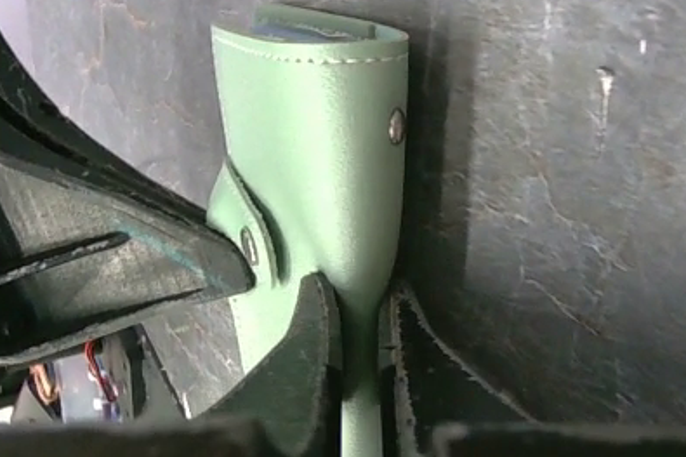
How big is the sideways gap from the hand to the green cover @ (313, 174), and which way? In inches, please. Left by 0.4 inches.
How far forward along the gripper's axis does the green cover @ (313, 174) sit relative to the gripper's fingertips? In inches, please. About 0.4 inches.
